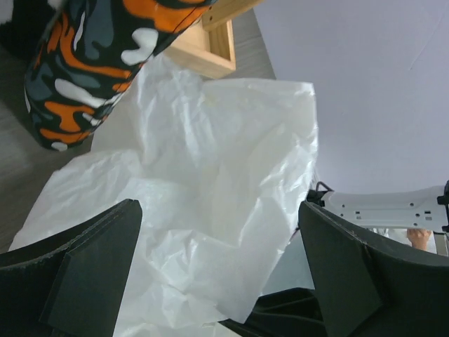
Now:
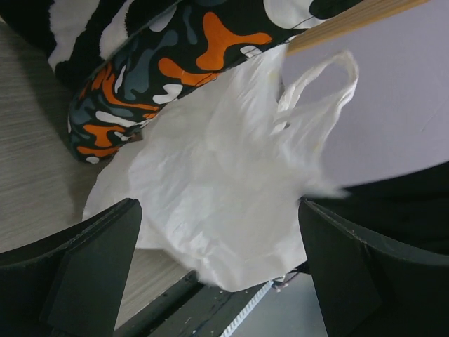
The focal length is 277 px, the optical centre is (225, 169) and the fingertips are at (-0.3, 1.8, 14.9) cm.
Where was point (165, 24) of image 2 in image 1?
out of view
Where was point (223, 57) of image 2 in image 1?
out of view
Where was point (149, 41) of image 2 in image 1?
out of view
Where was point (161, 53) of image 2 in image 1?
out of view
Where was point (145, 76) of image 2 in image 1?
[109, 19]
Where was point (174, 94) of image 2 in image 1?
[148, 48]
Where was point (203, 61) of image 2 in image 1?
out of view
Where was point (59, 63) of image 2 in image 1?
[1, 26]
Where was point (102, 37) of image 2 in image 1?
out of view
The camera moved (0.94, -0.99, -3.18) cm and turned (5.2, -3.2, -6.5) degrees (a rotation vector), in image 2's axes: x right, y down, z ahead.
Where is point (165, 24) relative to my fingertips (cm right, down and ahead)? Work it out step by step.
Match in image 1: out of view, so can't triangulate
Depth by eye ≈ 18.0 cm
Right of the camera = (x − centre x) × depth ÷ focal length = (165 − 225) × 18.0 ÷ 277 = -3.9 cm
Down from the camera = (y − centre y) × depth ÷ focal length = (24 − 169) × 18.0 ÷ 277 = -9.4 cm
Offset = (right, down, depth) − fingertips = (-3.9, -9.4, 18.0) − (-0.3, 1.8, 14.9) = (-3.6, -11.2, 3.1) cm
If I closed now, would that point be between the fingertips? no
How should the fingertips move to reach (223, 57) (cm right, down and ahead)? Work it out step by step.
Match in image 1: out of view, so can't triangulate
Depth by eye ≈ 17.3 cm
Right of the camera = (x − centre x) × depth ÷ focal length = (223 − 225) × 17.3 ÷ 277 = -0.1 cm
Down from the camera = (y − centre y) × depth ÷ focal length = (57 − 169) × 17.3 ÷ 277 = -7.0 cm
Offset = (right, down, depth) − fingertips = (-0.1, -7.0, 17.3) − (-0.3, 1.8, 14.9) = (0.2, -8.8, 2.4) cm
If I closed now, would that point be between the fingertips? no
